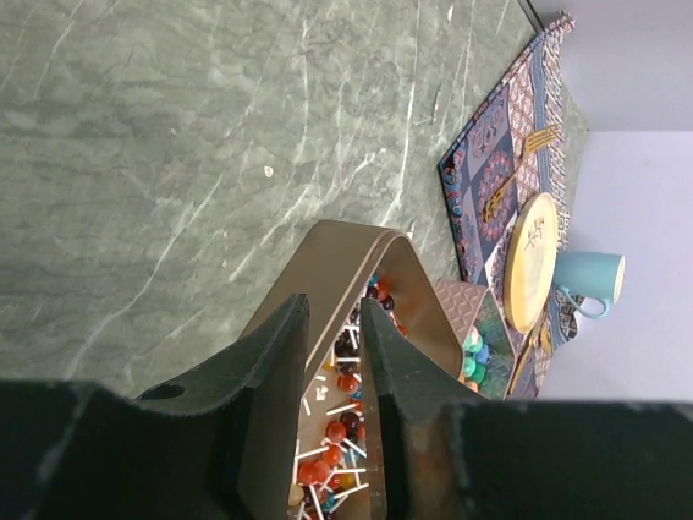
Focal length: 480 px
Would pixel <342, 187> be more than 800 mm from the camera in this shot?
no
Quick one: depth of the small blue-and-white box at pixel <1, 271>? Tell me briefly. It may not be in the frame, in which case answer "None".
None
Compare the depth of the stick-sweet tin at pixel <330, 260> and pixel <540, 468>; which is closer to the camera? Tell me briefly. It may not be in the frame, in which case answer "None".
I'd say pixel <540, 468>.
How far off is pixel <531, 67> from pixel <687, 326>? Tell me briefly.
That's roughly 559 mm.
